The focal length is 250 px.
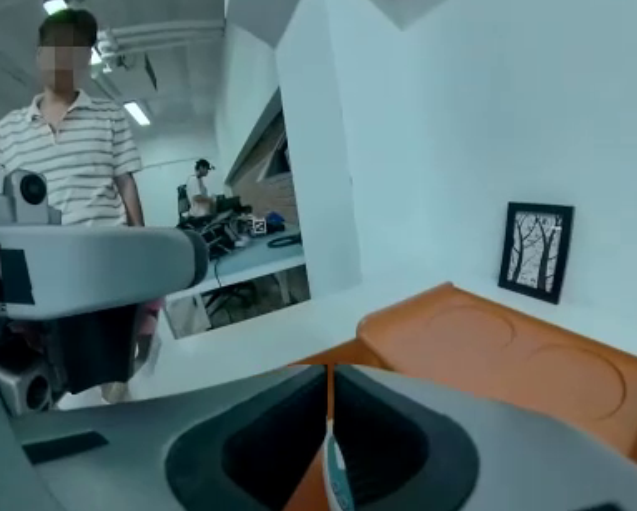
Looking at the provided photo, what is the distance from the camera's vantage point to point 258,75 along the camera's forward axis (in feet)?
3.85

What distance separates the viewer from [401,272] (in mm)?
547

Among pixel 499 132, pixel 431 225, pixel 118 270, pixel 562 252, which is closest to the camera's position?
pixel 118 270

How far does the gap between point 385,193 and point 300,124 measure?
0.35m

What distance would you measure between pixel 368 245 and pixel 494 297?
10.42 inches

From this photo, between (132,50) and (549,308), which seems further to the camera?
(132,50)

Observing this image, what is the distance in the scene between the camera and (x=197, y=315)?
2308mm

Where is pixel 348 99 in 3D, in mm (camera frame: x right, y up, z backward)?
(57, 309, -441)

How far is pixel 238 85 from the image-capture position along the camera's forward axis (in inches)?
67.36

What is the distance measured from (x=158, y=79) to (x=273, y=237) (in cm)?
378.4

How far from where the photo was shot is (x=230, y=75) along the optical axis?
1975mm

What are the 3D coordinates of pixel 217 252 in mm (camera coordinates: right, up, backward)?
(-409, 11, -976)

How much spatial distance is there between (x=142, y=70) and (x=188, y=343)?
13.385 feet

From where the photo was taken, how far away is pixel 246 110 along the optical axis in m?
1.59

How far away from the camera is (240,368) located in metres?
0.32

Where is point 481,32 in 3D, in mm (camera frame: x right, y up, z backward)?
(286, 393, -298)

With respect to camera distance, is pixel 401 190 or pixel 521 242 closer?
pixel 521 242

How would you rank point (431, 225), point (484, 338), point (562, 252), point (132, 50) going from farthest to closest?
1. point (132, 50)
2. point (431, 225)
3. point (562, 252)
4. point (484, 338)

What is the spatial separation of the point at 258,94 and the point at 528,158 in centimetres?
137.5

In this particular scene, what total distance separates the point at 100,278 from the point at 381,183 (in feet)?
1.67

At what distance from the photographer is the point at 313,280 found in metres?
0.90

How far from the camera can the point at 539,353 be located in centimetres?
15.7

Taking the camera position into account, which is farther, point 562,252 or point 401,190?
point 401,190
